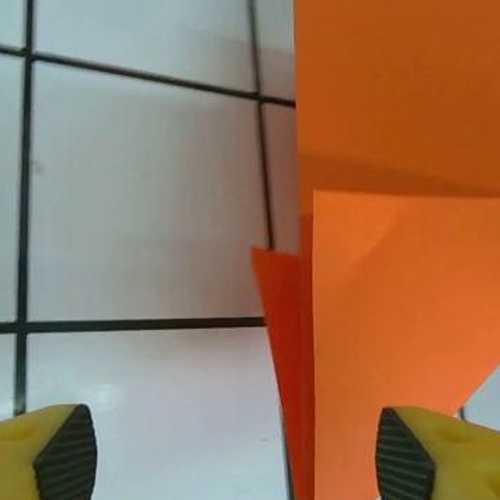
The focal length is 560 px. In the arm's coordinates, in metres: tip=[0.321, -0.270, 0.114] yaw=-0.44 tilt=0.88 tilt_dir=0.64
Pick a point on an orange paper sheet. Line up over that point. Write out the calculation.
Orange paper sheet: pixel (469, 106)
Spot straight below the gripper: (76, 412)
Offset right in the image ~ 0.086 m
Offset up in the image ~ 0.088 m
Image right, in the arm's axes = (cos(yaw), sin(yaw)) = (cos(-0.44), sin(-0.44)) = (0.905, -0.426)
Image up, in the arm's axes = (-sin(yaw), cos(yaw)) = (0.426, 0.905)
Move = offset right * image right + offset up * image up = 0.086 * (0.905, -0.426) + 0.088 * (0.426, 0.905) = (0.115, 0.043) m
New position = tip + move = (0.321, -0.270) + (0.115, 0.043) = (0.436, -0.227) m
Distance to move = sqrt(0.115**2 + 0.043**2) = 0.123 m
Already lined up (within 0.02 m)? 0.123 >= 0.02, so no
